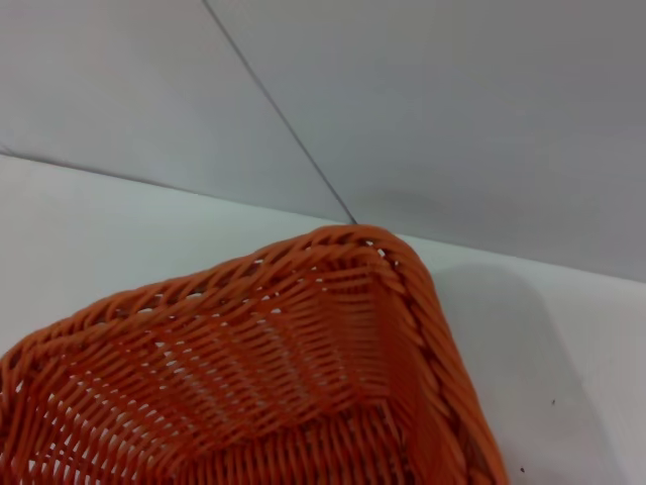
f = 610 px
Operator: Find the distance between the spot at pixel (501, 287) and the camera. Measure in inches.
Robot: 12.0 inches.
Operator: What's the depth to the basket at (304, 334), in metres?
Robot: 0.264 metres.
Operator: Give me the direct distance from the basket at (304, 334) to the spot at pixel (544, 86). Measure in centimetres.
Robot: 13.7 centimetres.
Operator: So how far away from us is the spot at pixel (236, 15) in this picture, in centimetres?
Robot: 24.0 centimetres.
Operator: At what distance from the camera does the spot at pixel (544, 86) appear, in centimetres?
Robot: 20.0 centimetres.
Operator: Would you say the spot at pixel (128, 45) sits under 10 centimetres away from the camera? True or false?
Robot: False.
